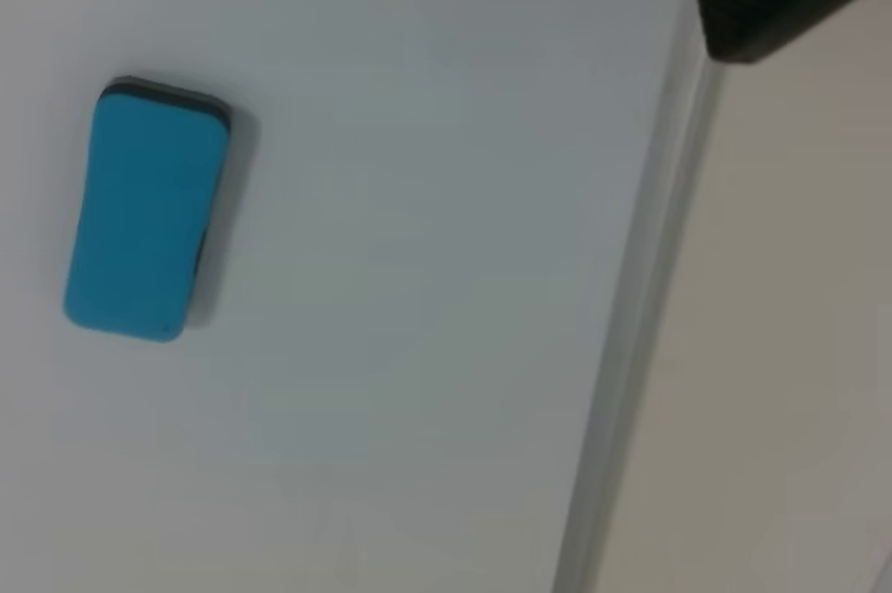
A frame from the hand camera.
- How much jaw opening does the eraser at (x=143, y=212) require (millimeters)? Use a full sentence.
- The true width of the eraser at (x=143, y=212) is 45 mm.
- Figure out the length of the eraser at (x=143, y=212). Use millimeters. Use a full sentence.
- The longest side of the eraser at (x=143, y=212) is approximately 93 mm.
